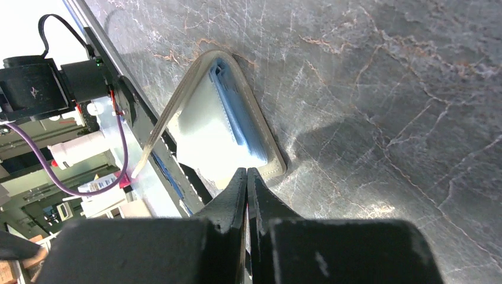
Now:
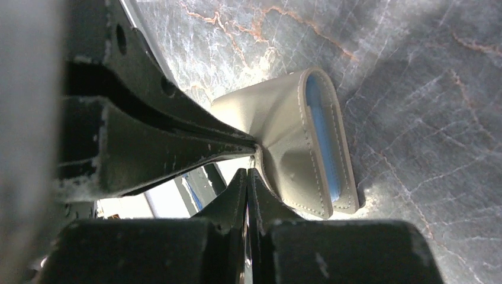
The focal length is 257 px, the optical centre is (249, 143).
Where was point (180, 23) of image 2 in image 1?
[150, 64]
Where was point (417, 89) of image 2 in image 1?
[294, 78]
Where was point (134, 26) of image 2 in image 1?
[121, 74]
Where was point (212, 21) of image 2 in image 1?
[169, 58]
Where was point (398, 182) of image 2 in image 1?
[308, 155]
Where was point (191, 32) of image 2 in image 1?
[158, 70]
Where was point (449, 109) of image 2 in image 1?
[315, 89]
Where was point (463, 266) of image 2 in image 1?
[364, 212]
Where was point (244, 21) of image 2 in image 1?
[188, 53]
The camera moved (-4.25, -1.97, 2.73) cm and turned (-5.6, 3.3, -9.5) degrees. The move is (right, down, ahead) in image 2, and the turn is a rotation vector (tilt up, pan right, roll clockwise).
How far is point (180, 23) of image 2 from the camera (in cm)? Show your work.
Same point in image 1: (150, 64)
Lens distortion: small
Without the rotation = (150, 64) rotated by (5.6, -3.3, 9.5) degrees = (146, 16)
Parallax in x = 146 - 180 = -34 px
Pixels from centre = 146 - 249 = -103 px
Depth = (focal length * move right - pixels from centre * move ahead) / parallax = (257 * (-4.25) - (-103) * 2.73) / (-34) = (-1092.25 - (-281.19)) / (-34) = -811.06 / (-34) = 23.9 cm
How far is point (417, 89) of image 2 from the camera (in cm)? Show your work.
Same point in image 1: (294, 78)
Lens distortion: small
Without the rotation = (294, 78) rotated by (5.6, -3.3, 9.5) degrees = (292, 59)
Parallax in x = 292 - 417 = -125 px
Pixels from centre = 292 - 249 = 43 px
Depth = (focal length * move right - pixels from centre * move ahead) / parallax = (257 * (-4.25) - 43 * 2.73) / (-125) = (-1092.25 - 117.39) / (-125) = -1209.64 / (-125) = 9.7 cm
